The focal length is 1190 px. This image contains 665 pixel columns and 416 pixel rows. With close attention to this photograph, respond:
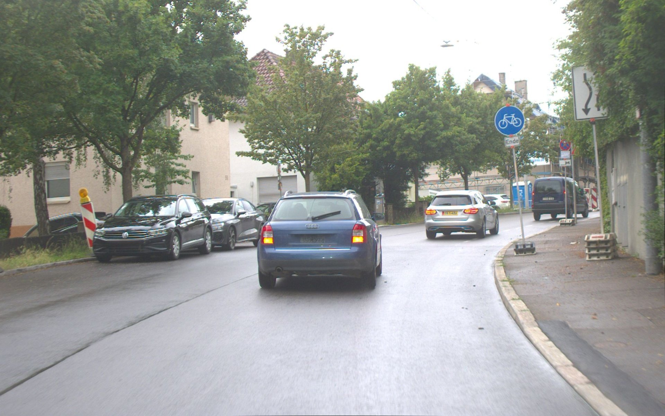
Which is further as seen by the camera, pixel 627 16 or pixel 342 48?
pixel 342 48

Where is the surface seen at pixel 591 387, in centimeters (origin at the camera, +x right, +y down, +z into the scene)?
(189, 132, 861)

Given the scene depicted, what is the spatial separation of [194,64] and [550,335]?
22.5 m

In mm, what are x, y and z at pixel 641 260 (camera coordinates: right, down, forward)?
(5216, 938, 19909)

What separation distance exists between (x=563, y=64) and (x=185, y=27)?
51.6 ft

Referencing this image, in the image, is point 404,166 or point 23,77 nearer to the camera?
point 23,77

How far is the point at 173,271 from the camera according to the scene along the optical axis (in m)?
21.8

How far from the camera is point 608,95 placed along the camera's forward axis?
20631 millimetres

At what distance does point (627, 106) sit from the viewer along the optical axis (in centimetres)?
1970

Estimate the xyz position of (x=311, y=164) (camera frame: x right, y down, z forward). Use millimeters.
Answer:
(-761, -1571, 48332)

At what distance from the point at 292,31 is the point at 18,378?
4021 cm

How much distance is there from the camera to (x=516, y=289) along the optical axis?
1555 centimetres

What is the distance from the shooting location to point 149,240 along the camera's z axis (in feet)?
83.4

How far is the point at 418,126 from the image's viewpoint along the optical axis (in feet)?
188

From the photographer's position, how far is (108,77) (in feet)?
97.9

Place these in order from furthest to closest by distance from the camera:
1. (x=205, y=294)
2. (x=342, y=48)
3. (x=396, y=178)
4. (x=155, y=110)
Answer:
1. (x=396, y=178)
2. (x=342, y=48)
3. (x=155, y=110)
4. (x=205, y=294)

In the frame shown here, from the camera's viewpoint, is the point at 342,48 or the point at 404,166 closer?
the point at 342,48

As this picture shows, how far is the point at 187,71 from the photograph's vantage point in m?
30.5

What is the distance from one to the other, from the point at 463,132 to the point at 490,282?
40.0m

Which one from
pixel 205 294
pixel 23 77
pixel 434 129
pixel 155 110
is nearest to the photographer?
pixel 205 294

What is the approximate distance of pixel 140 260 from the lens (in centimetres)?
2571

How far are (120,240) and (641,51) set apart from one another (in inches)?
546

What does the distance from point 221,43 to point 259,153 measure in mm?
17559
